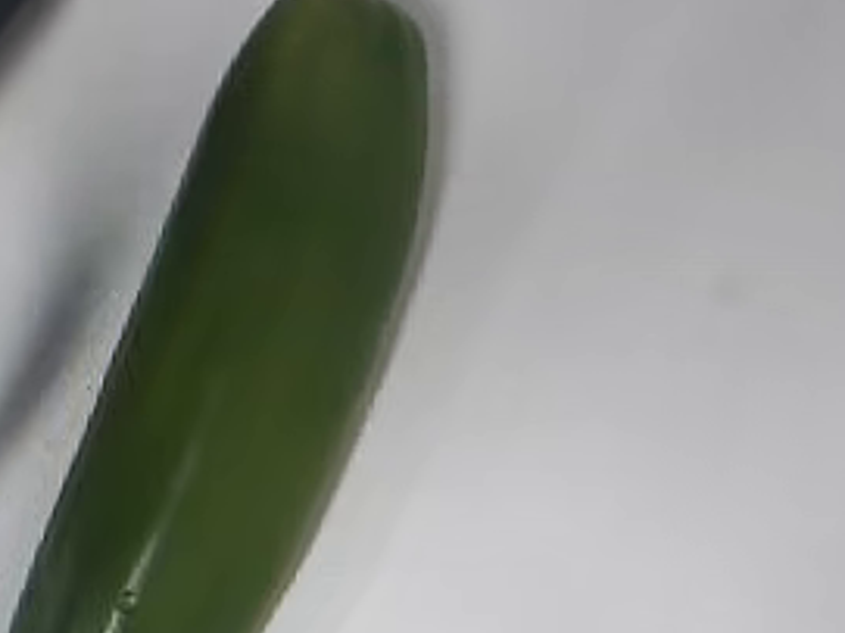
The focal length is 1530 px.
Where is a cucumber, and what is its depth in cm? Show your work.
Location: (235, 391)
Edge pixels: (106, 374), (342, 466)
Size in pixels = sqrt((342 - 106)**2 + (466 - 374)**2) = 253 px
Real size ~ 4.7 cm
Depth = focal length * real size / size in pixels = 1530 * 4.7 / 253 = 28.4 cm
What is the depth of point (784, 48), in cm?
29.8
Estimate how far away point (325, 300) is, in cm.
27.7
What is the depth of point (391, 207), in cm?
28.7
